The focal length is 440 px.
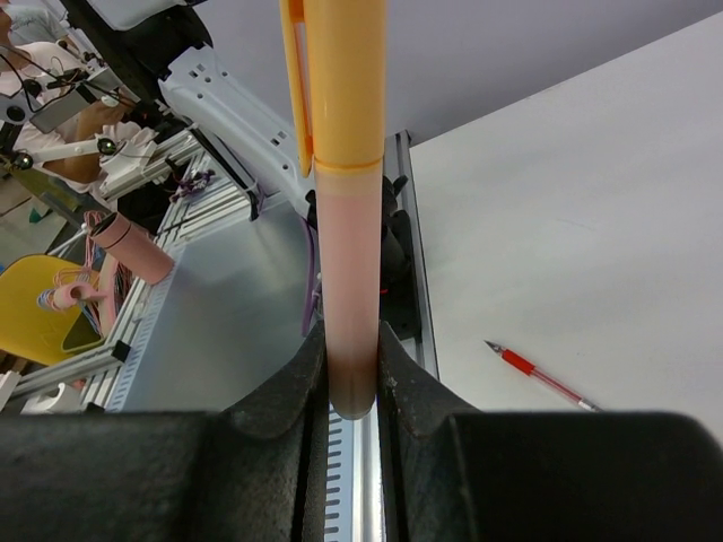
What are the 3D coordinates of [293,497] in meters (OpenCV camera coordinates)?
(-0.009, 0.029, 0.057)

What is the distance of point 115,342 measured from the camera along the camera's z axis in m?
0.71

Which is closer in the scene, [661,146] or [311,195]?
[311,195]

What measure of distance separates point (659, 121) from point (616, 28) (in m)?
0.22

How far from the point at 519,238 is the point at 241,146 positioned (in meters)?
0.31

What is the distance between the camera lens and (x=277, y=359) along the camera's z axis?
0.54 meters

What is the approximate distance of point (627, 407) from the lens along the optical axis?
0.33m

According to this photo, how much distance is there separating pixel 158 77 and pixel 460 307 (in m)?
0.38

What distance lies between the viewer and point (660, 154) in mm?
458

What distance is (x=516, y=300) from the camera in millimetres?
432

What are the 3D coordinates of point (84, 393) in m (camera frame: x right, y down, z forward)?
(-0.445, 0.197, 0.707)

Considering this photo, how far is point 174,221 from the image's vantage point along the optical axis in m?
0.98

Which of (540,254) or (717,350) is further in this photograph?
(540,254)

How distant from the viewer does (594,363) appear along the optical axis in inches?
14.19

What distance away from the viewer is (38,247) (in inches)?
135.16

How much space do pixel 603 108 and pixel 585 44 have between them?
0.16 metres

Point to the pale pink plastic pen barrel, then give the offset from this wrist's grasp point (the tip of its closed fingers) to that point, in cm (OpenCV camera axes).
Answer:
(348,283), offset (-0.1, -1.8, -4.4)
